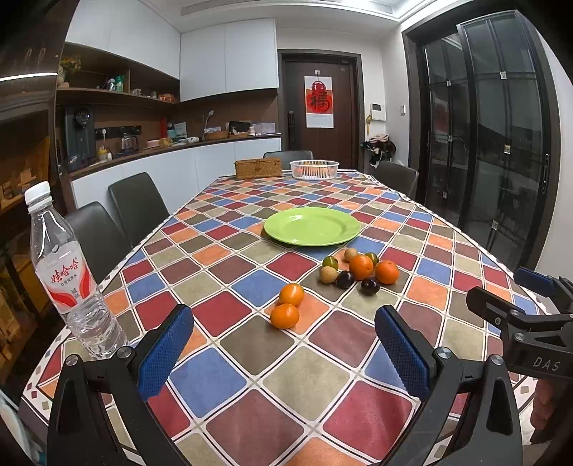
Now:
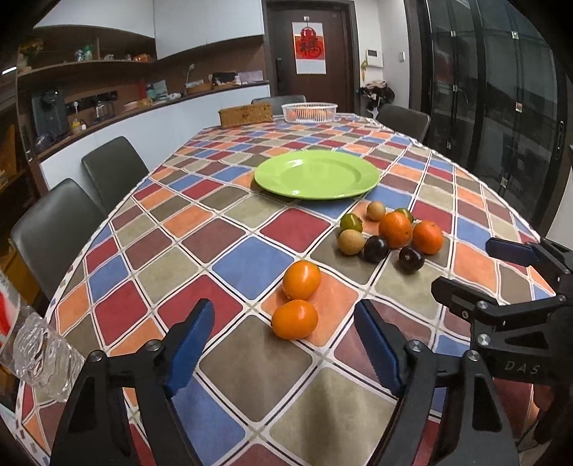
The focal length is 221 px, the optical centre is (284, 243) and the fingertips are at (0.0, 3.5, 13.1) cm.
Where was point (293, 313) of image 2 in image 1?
[283, 311]
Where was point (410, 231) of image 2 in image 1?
[372, 268]
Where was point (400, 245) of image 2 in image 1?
[362, 277]
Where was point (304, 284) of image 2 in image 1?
[292, 296]
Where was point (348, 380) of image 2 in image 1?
[317, 355]
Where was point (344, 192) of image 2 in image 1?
[331, 241]
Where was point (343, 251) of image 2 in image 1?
[322, 281]
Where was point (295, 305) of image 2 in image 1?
[285, 307]
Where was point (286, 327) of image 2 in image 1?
[278, 319]
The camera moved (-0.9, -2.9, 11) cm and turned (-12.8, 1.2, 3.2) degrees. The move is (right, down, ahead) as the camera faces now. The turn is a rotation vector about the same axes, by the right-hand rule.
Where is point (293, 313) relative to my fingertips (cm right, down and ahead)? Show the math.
Match in image 1: (283, 311)
Lens distortion: small
Without the rotation = (283, 311) rotated by (12.8, -1.2, -3.2) degrees = (281, 260)
Disparity in y = 260 - 313 = -53 px
Pixels from centre = 260 - 243 = 17 px
Depth = (focal length · move down - pixels from centre · move ahead) / disparity = (221 · (-2.9) - 17 · 11) / (-53) = (-640.9 - 187) / (-53) = -827.9 / (-53) = 15.6 cm
Right of the camera ≈ 0.6 cm
Down from the camera ≈ 5.1 cm
Offset = (right, down, depth) - fingertips = (0.6, 5.1, 15.6) - (0.0, 3.5, 13.1) = (0.6, 1.6, 2.5) cm
Between the fingers? no
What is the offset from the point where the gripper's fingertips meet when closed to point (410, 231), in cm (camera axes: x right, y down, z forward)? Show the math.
Match in image 1: (372, 268)
Lens distortion: too large to triangulate
Depth by eye ≈ 21.5 cm
Right of the camera ≈ 13.9 cm
Down from the camera ≈ -1.3 cm
Offset = (right, down, depth) - fingertips = (13.9, -1.3, 21.5) - (0.0, 3.5, 13.1) = (13.9, -4.8, 8.4) cm
Between the fingers? no
